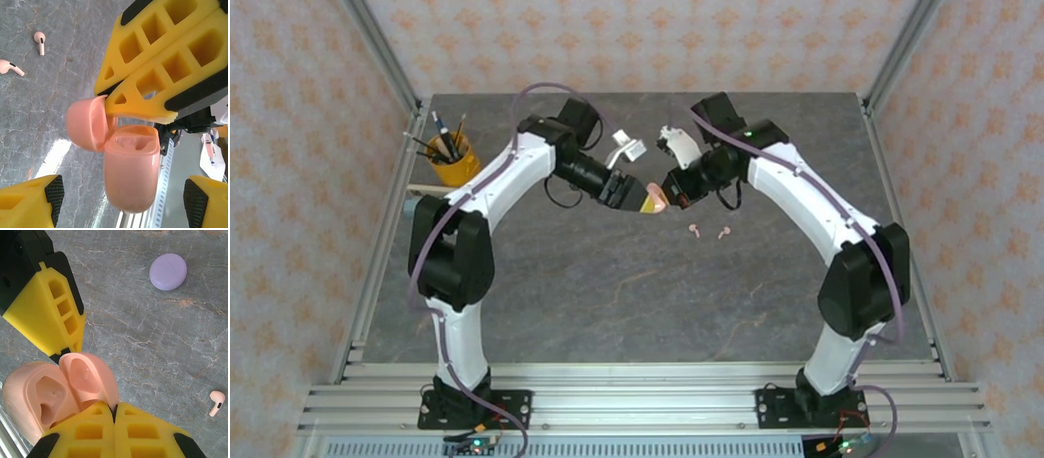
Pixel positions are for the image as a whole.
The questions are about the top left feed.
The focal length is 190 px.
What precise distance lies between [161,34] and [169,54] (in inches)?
0.52

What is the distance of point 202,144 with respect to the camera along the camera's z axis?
764 millimetres

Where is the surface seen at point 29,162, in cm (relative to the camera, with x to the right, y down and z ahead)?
(-10.7, 6.1, 24.0)

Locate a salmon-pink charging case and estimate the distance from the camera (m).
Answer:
(130,171), 0.070 m

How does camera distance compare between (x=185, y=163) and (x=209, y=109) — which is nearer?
(x=209, y=109)

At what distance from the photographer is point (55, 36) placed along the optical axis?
0.971ft

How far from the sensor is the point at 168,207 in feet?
1.61

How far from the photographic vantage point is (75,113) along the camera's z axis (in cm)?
6.9

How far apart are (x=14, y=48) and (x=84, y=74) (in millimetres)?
115

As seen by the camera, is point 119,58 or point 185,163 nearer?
point 119,58

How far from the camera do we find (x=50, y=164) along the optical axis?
0.26 metres

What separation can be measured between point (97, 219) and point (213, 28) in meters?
0.32

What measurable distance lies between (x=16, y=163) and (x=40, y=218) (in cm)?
18.1

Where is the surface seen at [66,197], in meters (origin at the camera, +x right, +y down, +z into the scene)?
(-0.069, 0.119, 0.270)

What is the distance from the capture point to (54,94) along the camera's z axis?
0.921ft

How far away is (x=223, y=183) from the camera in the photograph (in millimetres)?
74

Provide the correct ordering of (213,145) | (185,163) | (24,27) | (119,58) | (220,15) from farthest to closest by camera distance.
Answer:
(213,145)
(185,163)
(24,27)
(119,58)
(220,15)

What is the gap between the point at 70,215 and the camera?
27.1 centimetres
